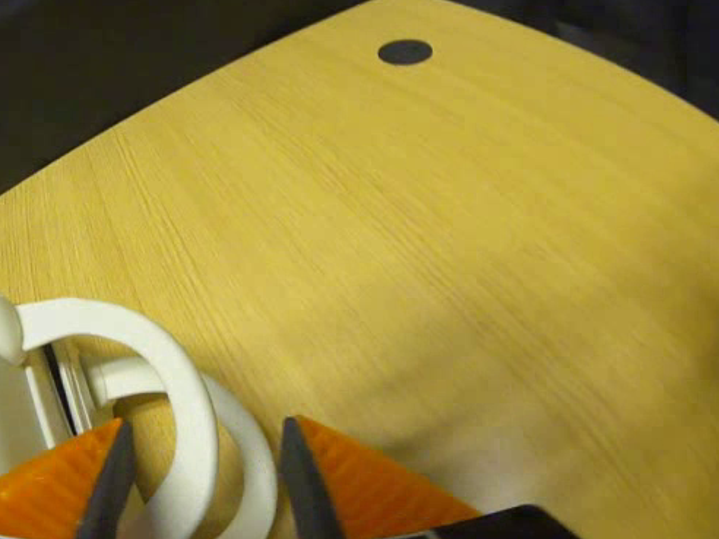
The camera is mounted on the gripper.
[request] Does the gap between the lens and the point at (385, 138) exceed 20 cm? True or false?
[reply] True
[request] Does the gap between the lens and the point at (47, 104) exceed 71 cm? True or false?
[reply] False
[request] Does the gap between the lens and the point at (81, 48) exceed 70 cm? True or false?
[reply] False
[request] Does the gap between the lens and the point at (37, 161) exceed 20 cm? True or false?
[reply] True
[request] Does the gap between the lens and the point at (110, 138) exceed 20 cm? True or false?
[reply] True
